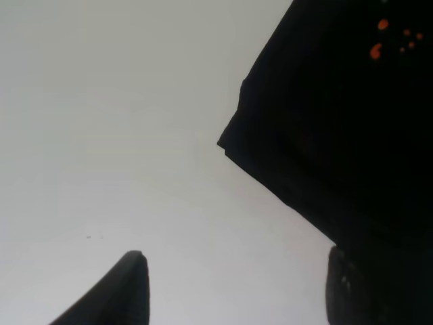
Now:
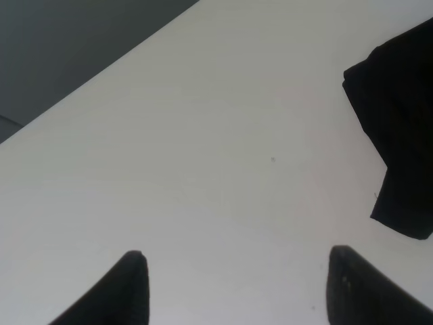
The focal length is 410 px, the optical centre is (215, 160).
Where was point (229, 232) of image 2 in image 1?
[216, 199]
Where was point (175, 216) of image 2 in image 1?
[141, 178]
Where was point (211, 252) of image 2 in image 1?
[192, 227]
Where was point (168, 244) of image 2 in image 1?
[133, 217]
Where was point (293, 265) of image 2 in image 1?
[306, 242]
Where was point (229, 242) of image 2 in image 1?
[216, 212]
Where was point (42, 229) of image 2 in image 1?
out of view
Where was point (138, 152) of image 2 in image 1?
[82, 87]
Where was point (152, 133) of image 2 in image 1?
[100, 58]
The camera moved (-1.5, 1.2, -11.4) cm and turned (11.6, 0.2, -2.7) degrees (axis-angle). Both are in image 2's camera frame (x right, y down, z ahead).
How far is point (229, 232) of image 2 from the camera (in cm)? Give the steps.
Match in image 1: (216, 199)
Lens distortion: small
With the camera's turn undone = (216, 199) rotated by (-11.6, -0.2, 2.7) degrees = (211, 286)
Disparity in y = 286 - 232 = 54 px
Pixels from centre = 286 - 160 = 126 px
Depth = (focal length * move down - pixels from centre * move ahead) / disparity = (410 * 1.2 - 126 * (-11.4)) / 54 = (492 - (-1436.4)) / 54 = 1928.4 / 54 = 35.7 cm
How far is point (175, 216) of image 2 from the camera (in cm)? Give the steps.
Match in image 1: (141, 178)
Lens distortion: small
With the camera's turn undone = (141, 178) rotated by (-11.6, -0.2, 2.7) degrees = (135, 259)
Disparity in y = 259 - 216 = 43 px
Pixels from centre = 259 - 160 = 99 px
Depth = (focal length * move down - pixels from centre * move ahead) / disparity = (410 * 1.2 - 99 * (-11.4)) / 43 = (492 - (-1128.6)) / 43 = 1620.6 / 43 = 37.7 cm
